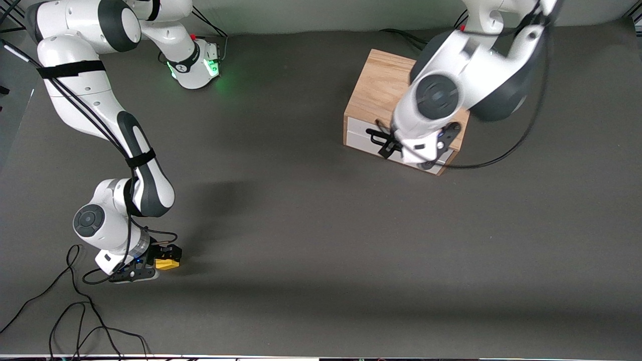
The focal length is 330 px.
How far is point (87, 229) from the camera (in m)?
0.686
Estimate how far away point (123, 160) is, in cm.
117.5
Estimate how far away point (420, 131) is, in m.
0.540
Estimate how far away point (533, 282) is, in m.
0.969
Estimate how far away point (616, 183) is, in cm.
106.2
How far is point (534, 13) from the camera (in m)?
0.522
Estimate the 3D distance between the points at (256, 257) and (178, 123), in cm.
59.3
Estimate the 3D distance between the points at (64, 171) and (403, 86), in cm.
120.5
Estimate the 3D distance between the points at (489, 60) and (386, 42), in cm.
88.6
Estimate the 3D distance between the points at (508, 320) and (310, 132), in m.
0.850
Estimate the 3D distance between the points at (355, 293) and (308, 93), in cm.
72.4
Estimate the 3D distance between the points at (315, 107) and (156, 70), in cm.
66.7
